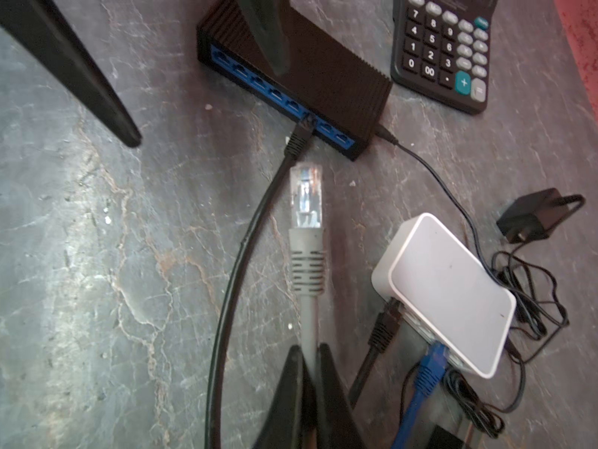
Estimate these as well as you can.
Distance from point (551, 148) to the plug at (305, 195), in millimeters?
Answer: 389 mm
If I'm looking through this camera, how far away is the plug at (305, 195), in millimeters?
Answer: 89 mm
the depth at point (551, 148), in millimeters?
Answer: 305 mm
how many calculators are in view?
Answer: Just one
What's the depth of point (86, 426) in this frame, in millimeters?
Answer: 131 mm
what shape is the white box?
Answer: It's a flat box with a rectangular top and rounded corners.
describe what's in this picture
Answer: A gripper holds a grey network cable with a clear connector over a worn grey surface, with a black network switch, a white box with cables plugged in, a black power adapter and a calculator around it.
